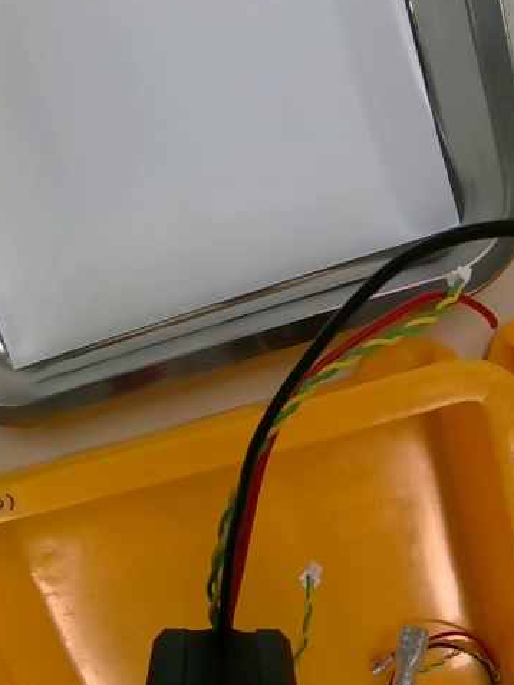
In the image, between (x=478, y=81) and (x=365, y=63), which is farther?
(x=365, y=63)

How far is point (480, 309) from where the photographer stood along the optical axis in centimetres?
25.4

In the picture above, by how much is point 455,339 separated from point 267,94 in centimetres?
13.4

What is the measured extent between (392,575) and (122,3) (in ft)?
0.953

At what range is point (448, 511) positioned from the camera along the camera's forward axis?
0.281 meters

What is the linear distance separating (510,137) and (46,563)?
11.51 inches

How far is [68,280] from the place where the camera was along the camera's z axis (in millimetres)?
256

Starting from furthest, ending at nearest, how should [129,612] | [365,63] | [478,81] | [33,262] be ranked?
1. [129,612]
2. [33,262]
3. [365,63]
4. [478,81]

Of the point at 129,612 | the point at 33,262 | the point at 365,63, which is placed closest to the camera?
the point at 365,63

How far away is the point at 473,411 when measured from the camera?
214mm

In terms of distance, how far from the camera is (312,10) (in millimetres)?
230

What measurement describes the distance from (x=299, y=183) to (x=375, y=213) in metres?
0.035

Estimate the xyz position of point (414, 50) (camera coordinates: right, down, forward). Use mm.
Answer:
(62, -115, 233)

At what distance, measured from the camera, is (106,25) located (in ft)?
0.762

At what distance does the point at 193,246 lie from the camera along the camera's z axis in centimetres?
25.1

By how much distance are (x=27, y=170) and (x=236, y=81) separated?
0.320 ft

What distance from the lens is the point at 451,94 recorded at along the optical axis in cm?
22.7

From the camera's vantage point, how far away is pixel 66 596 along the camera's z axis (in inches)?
11.71

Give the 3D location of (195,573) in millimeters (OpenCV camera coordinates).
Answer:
(-32, 122, 292)

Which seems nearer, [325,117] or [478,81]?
[478,81]

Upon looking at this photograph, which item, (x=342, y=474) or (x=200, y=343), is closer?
(x=200, y=343)

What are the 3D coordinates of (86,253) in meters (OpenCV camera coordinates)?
(-0.077, -0.040, 0.254)

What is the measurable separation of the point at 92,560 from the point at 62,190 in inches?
7.43
